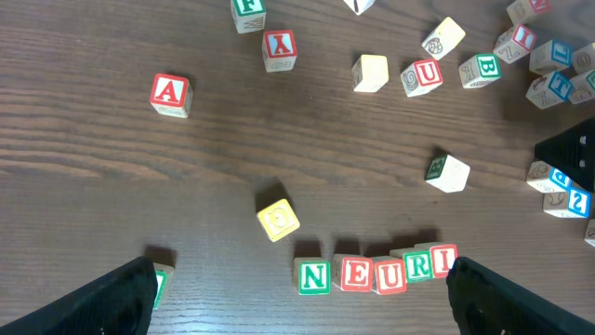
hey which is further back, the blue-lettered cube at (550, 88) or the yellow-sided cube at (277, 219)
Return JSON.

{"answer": "blue-lettered cube"}

